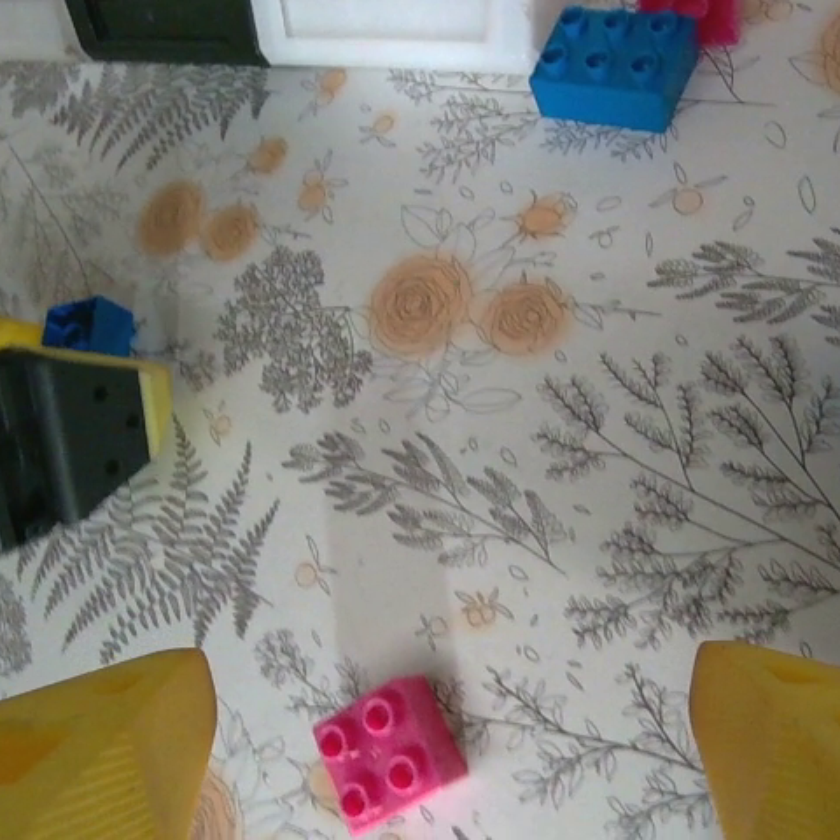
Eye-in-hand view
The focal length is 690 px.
If you measured from the camera, would the pink lego at pixel column 391, row 753 or the blue lego at pixel column 611, row 69 be closer? Answer: pink lego
What's the pink lego at pixel column 391, row 753's width in m? No need to be exact. Leave out the unit. Answer: 0.03
Give me the range from the camera to the blue brick at pixel column 95, row 324. I need it in m. No need to be exact. Leave out the unit. Answer: 0.28
